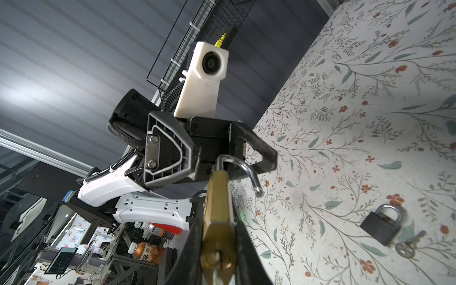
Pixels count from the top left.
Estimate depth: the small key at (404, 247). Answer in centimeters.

20.3

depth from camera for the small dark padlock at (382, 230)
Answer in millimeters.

217

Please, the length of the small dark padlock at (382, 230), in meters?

0.050

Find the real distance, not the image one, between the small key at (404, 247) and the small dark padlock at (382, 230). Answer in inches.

0.9

